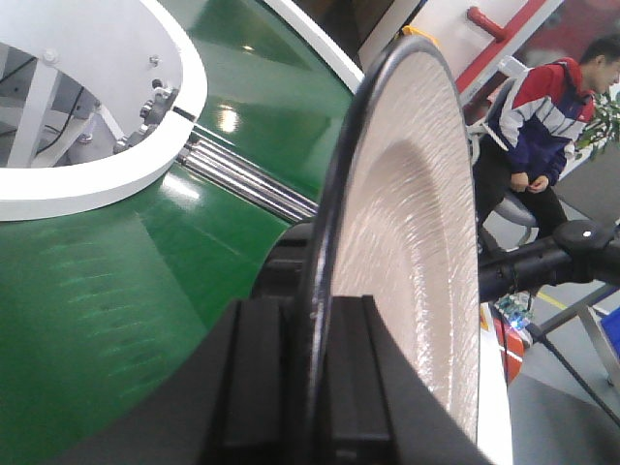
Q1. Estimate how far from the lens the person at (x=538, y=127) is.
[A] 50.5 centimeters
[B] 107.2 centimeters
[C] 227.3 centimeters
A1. [C]

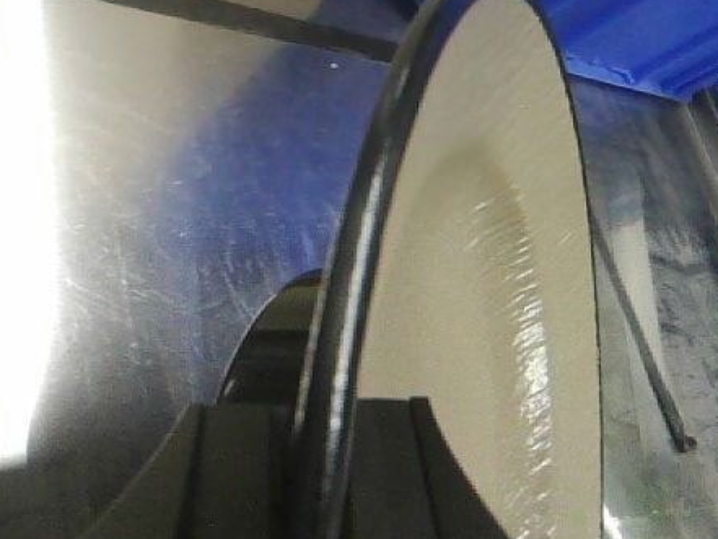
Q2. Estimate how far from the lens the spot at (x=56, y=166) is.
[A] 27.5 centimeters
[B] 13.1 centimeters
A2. [A]

